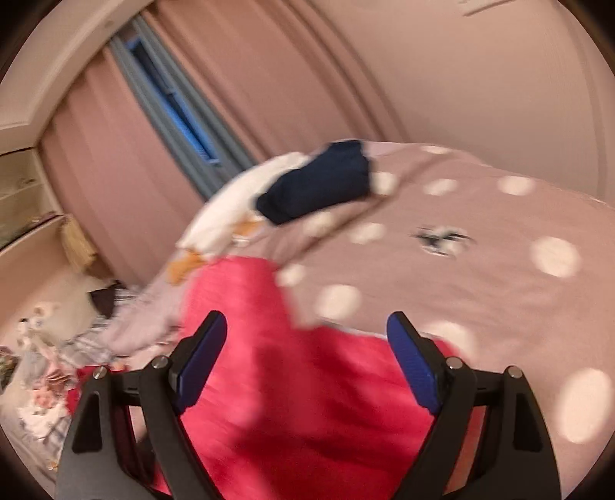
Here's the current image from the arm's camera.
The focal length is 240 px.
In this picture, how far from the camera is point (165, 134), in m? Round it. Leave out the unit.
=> 1.08
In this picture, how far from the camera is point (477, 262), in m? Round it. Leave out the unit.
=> 0.25
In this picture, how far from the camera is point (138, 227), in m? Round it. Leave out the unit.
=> 1.30
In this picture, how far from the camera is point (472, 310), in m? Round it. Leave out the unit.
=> 0.21
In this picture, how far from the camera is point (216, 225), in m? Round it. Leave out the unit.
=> 0.74
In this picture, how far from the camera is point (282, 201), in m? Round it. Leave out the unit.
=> 0.60
